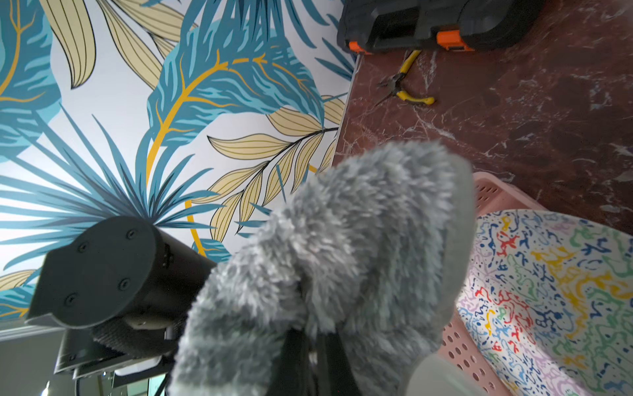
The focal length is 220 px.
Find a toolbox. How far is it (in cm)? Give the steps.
Position in the image: (379, 25)
Edge pixels: (338, 26), (530, 26)
Size in the image = 530 − 338 = 192 px
True size ≈ 35.2 cm
Distance from the camera = focal length × true size ÷ size in the image = 220 × 35.2 ÷ 192 = 40.3 cm
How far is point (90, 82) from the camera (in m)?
0.42
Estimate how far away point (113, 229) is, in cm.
12.9
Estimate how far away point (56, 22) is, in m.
0.38
